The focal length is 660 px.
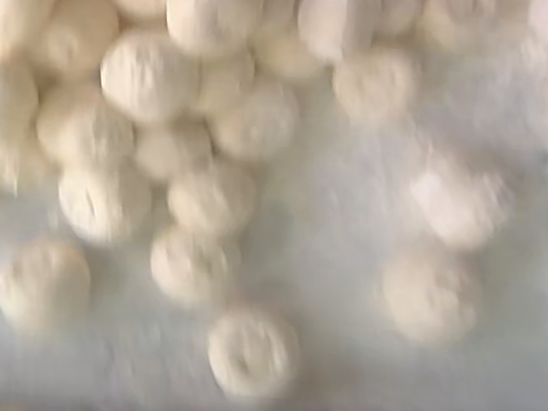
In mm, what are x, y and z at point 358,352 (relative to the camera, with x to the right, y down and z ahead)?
(44, 81, 400)

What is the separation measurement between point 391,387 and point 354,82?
170 millimetres

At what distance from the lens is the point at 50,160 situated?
0.354 metres

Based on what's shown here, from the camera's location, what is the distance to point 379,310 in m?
0.408

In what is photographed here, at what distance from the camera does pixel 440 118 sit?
41.5 cm

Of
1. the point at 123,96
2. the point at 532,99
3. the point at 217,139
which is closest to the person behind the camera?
the point at 123,96

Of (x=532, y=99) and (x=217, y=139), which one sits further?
(x=532, y=99)

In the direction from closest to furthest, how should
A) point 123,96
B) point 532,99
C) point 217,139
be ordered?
1. point 123,96
2. point 217,139
3. point 532,99

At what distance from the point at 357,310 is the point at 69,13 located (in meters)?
0.235

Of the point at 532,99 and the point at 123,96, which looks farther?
the point at 532,99

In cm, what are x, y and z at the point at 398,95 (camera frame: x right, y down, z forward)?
(6.7, -6.3, 38.1)

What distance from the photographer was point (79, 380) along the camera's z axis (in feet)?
1.169

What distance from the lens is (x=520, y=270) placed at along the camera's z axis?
0.426m

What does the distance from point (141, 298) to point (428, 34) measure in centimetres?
22.5

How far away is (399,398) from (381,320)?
0.136 ft

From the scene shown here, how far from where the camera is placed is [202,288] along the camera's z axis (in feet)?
1.169

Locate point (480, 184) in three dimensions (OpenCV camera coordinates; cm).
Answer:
(10.6, -1.3, 37.5)

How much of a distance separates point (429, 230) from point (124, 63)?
20.1 cm

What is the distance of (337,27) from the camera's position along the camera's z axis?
34.9 cm

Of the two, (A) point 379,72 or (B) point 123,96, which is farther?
(A) point 379,72

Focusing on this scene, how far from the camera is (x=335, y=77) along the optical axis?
38.3 cm

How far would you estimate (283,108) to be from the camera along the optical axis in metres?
0.370

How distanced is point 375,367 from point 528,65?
0.662 ft
